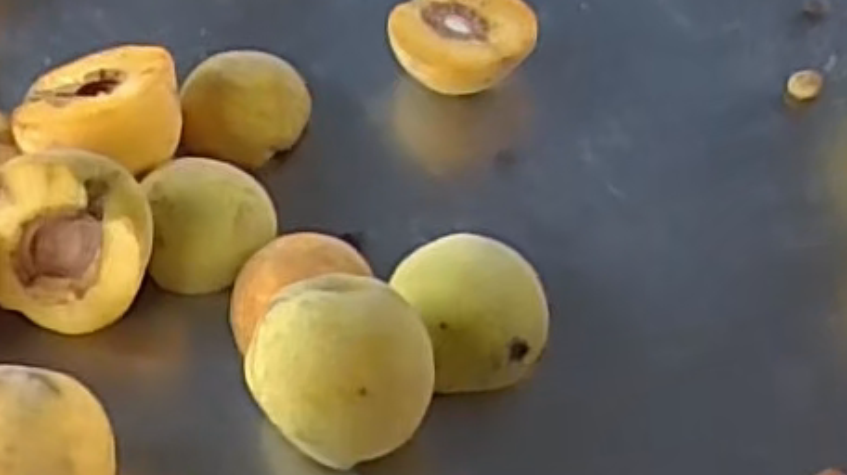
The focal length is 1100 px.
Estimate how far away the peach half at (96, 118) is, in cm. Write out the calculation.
Opposite edges: (10, 116), (182, 115)
True span ≈ 7.4 cm
Span in the image = √((182 - 10)² + (116 - 115)²) = 172 px
Distance from the camera = focal length × true span / span in the image = 1100 × 7.4 / 172 = 47.3 cm
